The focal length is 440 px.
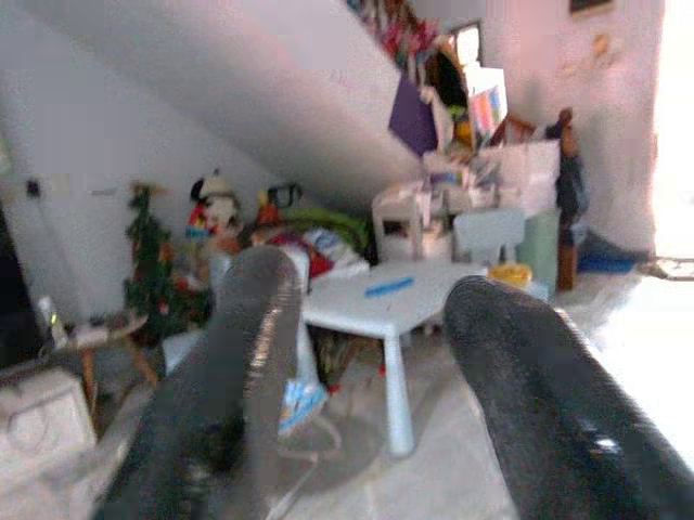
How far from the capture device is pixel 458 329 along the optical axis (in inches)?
3.80

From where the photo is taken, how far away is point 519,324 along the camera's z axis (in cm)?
7.7

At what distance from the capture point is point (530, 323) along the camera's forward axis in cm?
7.6

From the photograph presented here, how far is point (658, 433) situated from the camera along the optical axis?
6.2cm

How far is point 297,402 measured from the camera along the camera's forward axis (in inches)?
40.34

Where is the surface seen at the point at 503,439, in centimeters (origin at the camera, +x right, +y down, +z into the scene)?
(2.6, 3.0, 7.5)

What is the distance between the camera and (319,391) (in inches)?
40.75

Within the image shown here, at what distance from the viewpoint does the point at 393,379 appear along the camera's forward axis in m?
1.150

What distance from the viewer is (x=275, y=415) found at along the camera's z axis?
0.071 m

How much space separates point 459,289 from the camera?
0.103m
